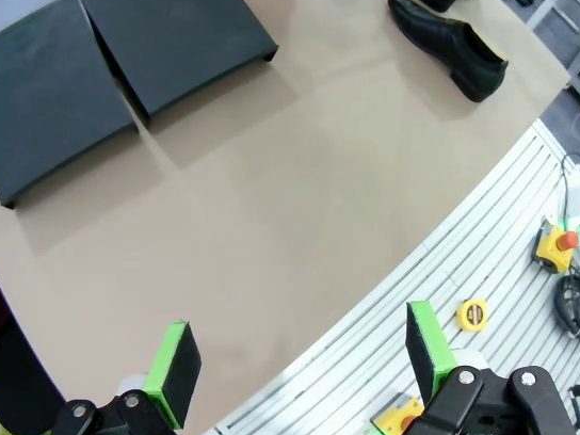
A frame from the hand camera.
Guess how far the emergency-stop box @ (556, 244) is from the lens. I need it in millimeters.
Looks like 672 mm.
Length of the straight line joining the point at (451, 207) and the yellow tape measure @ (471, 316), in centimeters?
They're about 23.0 cm apart.
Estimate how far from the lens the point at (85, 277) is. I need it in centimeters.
Depth: 45.6 cm.
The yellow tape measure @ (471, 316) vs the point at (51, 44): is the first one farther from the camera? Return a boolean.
true
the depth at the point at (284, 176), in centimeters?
That's 54.0 cm.
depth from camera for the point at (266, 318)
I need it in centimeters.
That's 48.0 cm.
